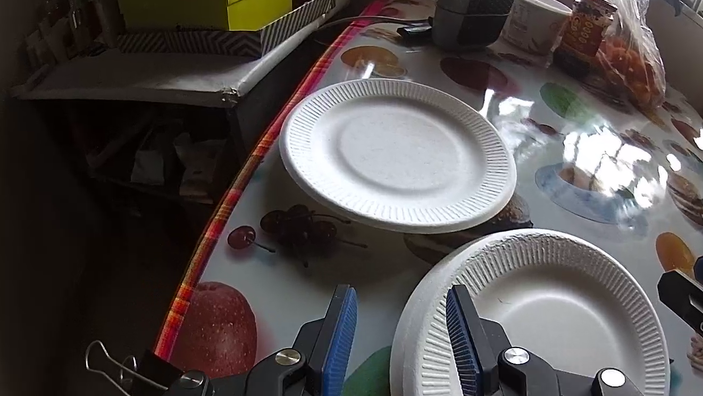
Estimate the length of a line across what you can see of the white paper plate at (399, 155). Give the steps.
Actual size ≈ 16.9 cm
Edges: (284, 124), (514, 187)
Apparent size = √((514 − 284)² + (187 − 124)²) = 238 px
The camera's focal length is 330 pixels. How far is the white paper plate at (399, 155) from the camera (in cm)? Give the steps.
Distance from the camera = focal length × actual size / apparent size = 330 × 16.9 / 238 = 23.4 cm
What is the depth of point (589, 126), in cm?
32.4
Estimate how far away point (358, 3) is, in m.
0.589
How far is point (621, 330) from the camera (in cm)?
16.9
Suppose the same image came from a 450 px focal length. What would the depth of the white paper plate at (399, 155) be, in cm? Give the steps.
Distance from the camera = focal length × actual size / apparent size = 450 × 16.9 / 238 = 32.0 cm
